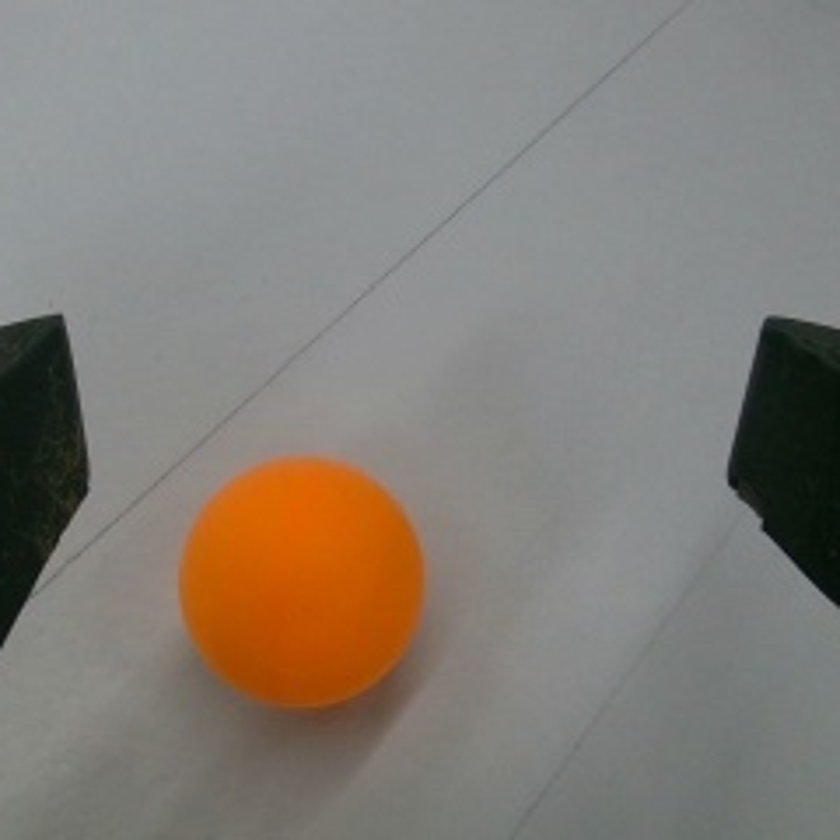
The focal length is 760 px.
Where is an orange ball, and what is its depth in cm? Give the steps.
Pixel: (302, 582)
Opposite edges: (302, 456), (302, 708)
Size in pixels = 708 - 456 = 252 px
Real size: about 3.8 cm
Depth = focal length * real size / size in pixels = 760 * 3.8 / 252 = 11.5 cm
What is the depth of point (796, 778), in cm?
13.4
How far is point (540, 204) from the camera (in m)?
0.187
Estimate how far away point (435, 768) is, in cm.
13.3
